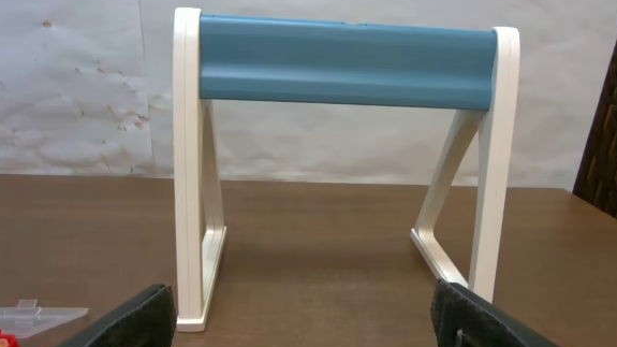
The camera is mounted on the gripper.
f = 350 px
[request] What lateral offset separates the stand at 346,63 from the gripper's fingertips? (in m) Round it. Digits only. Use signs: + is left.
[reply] -0.03
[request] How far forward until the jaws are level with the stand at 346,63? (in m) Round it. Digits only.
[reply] 0.25
